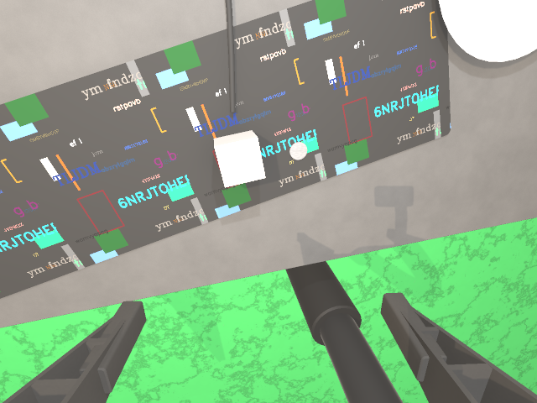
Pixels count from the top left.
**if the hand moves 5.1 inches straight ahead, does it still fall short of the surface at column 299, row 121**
Yes.

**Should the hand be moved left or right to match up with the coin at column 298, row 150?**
Right.

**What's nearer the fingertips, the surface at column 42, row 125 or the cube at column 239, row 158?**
The cube at column 239, row 158.

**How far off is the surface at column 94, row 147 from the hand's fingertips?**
~11.9 inches.

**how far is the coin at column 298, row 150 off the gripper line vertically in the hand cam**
0.7 inches up.

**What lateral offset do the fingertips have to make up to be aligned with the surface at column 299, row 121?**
1.9 inches to the right.

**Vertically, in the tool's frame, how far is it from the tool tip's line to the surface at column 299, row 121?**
2.2 inches up.

